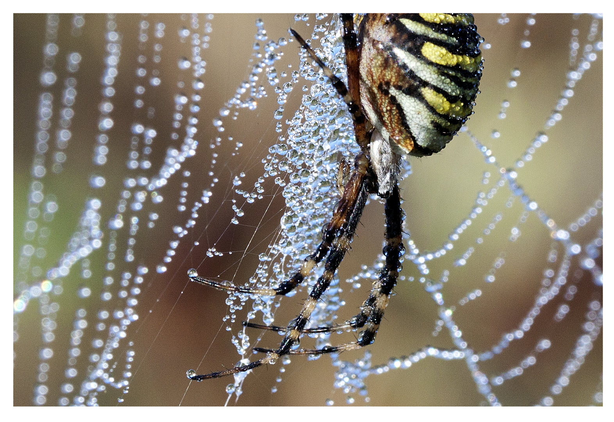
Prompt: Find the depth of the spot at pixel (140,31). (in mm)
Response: 54 mm.

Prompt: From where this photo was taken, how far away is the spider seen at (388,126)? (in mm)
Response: 37 mm.

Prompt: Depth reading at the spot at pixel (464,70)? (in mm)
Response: 34 mm.

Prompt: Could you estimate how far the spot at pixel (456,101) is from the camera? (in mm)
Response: 35 mm.

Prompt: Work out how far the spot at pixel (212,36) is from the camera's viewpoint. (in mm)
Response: 55 mm.

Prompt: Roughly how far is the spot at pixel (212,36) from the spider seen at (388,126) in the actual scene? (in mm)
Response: 28 mm.

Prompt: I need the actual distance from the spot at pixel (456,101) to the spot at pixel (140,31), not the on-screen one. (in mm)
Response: 37 mm.

